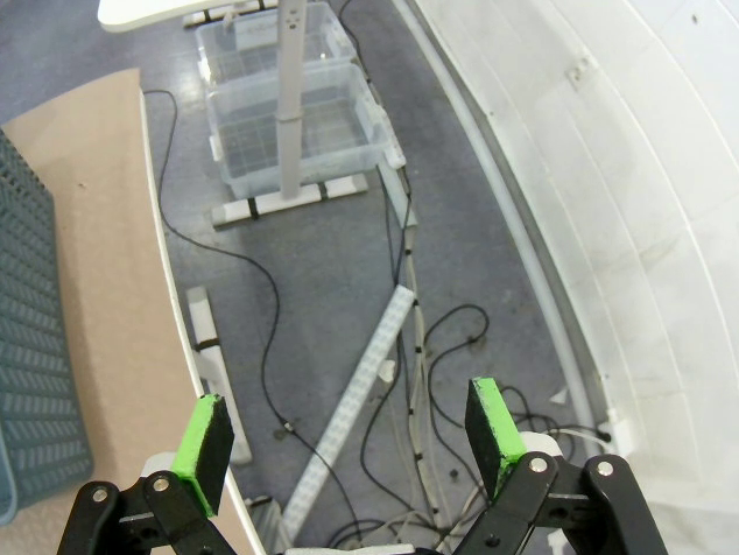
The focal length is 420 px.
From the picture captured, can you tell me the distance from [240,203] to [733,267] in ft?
4.473

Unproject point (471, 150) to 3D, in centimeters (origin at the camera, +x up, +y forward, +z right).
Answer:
(47.5, 151.2, 38.1)

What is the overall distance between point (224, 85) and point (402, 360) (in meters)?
1.044

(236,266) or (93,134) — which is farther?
(236,266)

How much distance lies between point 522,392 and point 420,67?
4.339 feet

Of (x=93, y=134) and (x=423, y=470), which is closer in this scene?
(x=93, y=134)

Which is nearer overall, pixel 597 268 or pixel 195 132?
pixel 597 268

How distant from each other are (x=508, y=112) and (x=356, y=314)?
0.869 meters

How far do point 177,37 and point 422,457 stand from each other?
1869mm

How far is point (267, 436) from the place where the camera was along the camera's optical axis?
112.8cm

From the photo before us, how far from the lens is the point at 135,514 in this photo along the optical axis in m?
0.080

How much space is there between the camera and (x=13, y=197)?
0.241m

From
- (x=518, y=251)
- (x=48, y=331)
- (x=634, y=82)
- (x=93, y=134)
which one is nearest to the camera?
(x=48, y=331)

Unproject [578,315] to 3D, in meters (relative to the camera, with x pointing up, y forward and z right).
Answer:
(-0.123, 1.291, 0.696)

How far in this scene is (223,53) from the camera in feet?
4.620

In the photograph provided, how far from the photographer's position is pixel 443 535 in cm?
109.9

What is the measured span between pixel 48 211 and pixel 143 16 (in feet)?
0.959

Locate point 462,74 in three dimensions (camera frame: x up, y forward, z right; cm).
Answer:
(81.6, 154.0, 37.0)

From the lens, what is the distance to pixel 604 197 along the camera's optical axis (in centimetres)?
104.8

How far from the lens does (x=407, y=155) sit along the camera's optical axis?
4.796ft

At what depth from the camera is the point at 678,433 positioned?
0.913 m

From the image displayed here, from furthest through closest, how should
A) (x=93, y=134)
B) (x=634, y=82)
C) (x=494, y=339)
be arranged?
(x=494, y=339), (x=634, y=82), (x=93, y=134)

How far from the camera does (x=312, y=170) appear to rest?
1.288m
